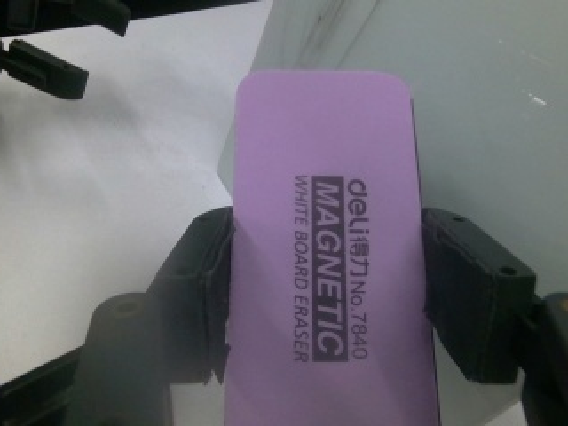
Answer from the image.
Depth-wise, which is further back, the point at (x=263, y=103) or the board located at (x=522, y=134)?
The board located at (x=522, y=134)
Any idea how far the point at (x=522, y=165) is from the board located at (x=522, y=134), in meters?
About 0.010 meters
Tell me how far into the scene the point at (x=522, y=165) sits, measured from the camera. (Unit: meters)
About 0.120 meters
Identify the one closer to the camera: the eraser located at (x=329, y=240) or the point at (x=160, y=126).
The eraser located at (x=329, y=240)
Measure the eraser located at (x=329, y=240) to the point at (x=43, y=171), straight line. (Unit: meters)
About 0.276 meters
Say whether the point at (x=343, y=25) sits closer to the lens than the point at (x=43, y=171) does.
Yes
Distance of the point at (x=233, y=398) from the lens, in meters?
About 0.079 meters
